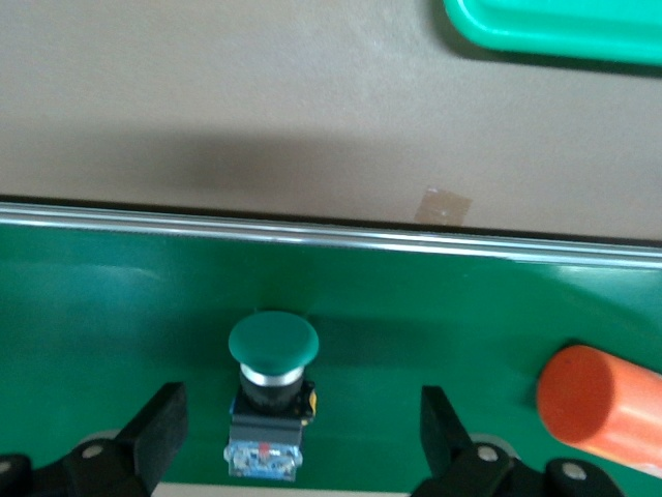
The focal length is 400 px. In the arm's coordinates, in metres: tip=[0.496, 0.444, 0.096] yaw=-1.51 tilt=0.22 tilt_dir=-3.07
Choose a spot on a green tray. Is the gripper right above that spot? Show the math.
Green tray: at (122, 304)
Where the gripper would land: (308, 375)
Offset right in the picture ≈ -0.085 m
Offset up in the picture ≈ 0.028 m
Picture right, in the arm's axes = (cos(yaw), sin(yaw)) = (cos(-1.51), sin(-1.51)) = (0.061, -0.998)
Picture up, in the arm's axes = (-sin(yaw), cos(yaw)) = (0.998, 0.061)
Move = offset right × picture right + offset up × picture up = -0.085 × (0.061, -0.998) + 0.028 × (0.998, 0.061) = (0.023, 0.087) m
New position = tip + move = (0.496, 0.444) + (0.023, 0.087) = (0.519, 0.531) m
Distance to move = √(0.023² + 0.087²) = 0.090 m
Lined up (within 0.02 m)? 0.090 ≥ 0.02, so no
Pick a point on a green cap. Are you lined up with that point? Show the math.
Green cap: at (274, 342)
Where the gripper would land: (308, 375)
Offset right in the picture ≈ -0.014 m
Offset up in the picture ≈ 0.017 m
Picture right, in the arm's axes = (cos(yaw), sin(yaw)) = (cos(-1.51), sin(-1.51)) = (0.061, -0.998)
Picture up, in the arm's axes = (-sin(yaw), cos(yaw)) = (0.998, 0.061)
Move = offset right × picture right + offset up × picture up = -0.014 × (0.061, -0.998) + 0.017 × (0.998, 0.061) = (0.016, 0.015) m
New position = tip + move = (0.496, 0.444) + (0.016, 0.015) = (0.512, 0.459) m
Distance to move = √(0.016² + 0.015²) = 0.022 m
Lined up (within 0.02 m)? 0.022 ≥ 0.02, so no
